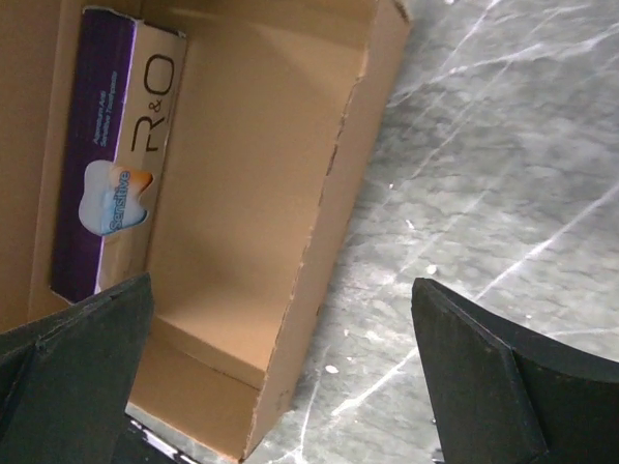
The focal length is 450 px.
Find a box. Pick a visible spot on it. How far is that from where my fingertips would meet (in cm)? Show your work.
Where the fingertips would meet: pixel (282, 286), depth ≈ 14.9 cm
Box: pixel (131, 53), depth ≈ 25.2 cm
Ahead = object depth - fingertip depth = 25.2 - 14.9 = 10.3 cm
Right of the fingertips ≈ -8.9 cm
Down from the fingertips ≈ -11.8 cm
Total distance = sqrt(ahead^2 + right^2 + down^2) = sqrt(10.3^2 + (-8.9)^2 + (-11.8)^2) = 18.0 cm
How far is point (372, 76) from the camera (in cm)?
21.0
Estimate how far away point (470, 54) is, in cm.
23.2
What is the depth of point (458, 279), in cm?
25.4
